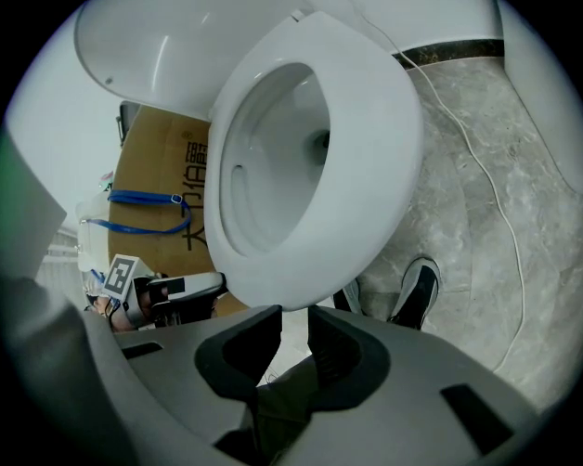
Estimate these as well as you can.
(1) Give the pixel coordinates of a dark shoe.
Solution: (420, 292)
